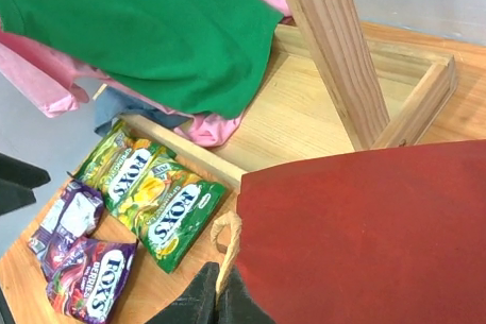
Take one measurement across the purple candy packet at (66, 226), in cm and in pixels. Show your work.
Physical span ≈ 15.5 cm
Edge pixels: (40, 263), (93, 189)
Span in the image = sqrt((93 - 40)^2 + (263 - 189)^2) = 91 px
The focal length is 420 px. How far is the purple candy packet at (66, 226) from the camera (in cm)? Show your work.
Distance = focal length * physical span / span in the image = 420 * 15.5 / 91 = 71.5 cm
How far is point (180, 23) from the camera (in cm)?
60.6
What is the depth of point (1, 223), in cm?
83.1
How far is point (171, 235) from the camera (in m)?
0.564
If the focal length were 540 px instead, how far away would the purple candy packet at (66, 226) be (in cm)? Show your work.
Distance = focal length * physical span / span in the image = 540 * 15.5 / 91 = 92.0 cm
